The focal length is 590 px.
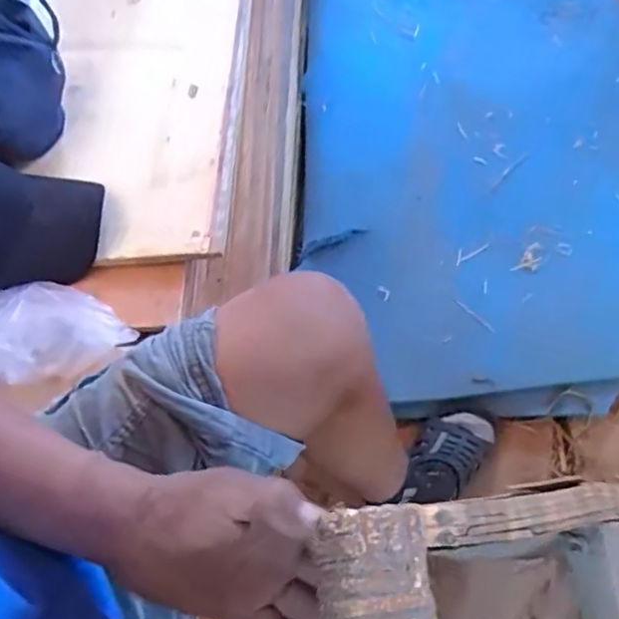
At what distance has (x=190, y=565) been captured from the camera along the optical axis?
0.308 metres

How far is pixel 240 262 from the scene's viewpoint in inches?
31.55

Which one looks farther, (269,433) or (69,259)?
(69,259)

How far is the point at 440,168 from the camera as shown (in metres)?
1.090

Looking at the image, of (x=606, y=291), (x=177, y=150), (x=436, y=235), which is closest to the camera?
(x=177, y=150)

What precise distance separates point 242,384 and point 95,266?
31.2cm

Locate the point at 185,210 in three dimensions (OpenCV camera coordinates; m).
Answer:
(-0.136, -0.110, 0.699)

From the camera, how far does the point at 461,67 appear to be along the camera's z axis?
1.156 metres

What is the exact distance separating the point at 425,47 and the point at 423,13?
9.8cm

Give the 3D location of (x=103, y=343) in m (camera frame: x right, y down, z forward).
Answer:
(-0.203, 0.036, 0.620)

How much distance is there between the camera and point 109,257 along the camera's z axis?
683mm

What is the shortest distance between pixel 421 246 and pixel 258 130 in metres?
0.320

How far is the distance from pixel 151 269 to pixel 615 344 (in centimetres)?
67.4

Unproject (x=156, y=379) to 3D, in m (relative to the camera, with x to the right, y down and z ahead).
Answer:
(-0.107, 0.052, 0.437)

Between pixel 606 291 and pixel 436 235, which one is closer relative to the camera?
pixel 606 291

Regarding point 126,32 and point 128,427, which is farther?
point 126,32

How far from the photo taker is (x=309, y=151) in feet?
3.662

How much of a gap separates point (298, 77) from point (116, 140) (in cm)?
47.4

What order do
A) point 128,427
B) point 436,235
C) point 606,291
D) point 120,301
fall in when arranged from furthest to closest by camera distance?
1. point 436,235
2. point 606,291
3. point 120,301
4. point 128,427

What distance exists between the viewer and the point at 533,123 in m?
1.081

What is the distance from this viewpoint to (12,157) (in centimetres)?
73.4

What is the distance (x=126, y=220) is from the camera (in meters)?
0.706

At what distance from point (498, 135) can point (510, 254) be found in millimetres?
265
